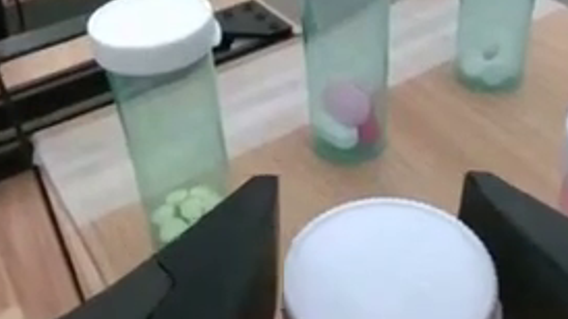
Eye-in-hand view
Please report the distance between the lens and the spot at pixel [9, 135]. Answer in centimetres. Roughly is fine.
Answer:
44
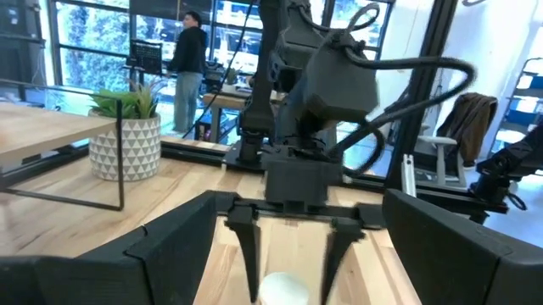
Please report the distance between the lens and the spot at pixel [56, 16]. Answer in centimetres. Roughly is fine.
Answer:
365
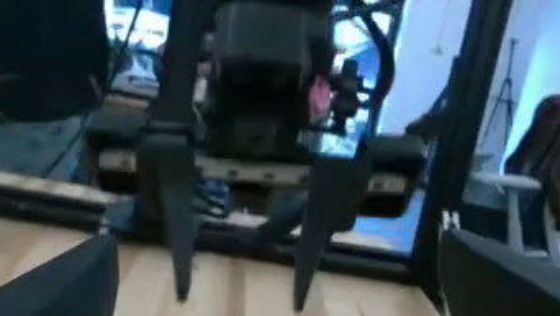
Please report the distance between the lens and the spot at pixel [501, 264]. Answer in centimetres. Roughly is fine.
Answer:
9
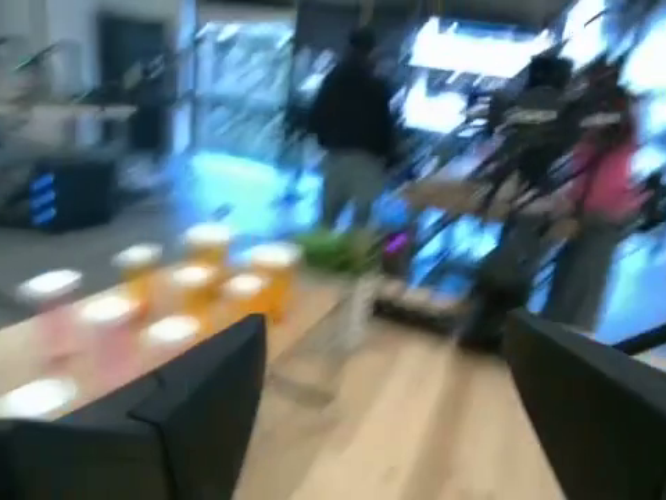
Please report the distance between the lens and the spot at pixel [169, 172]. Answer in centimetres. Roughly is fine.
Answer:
421
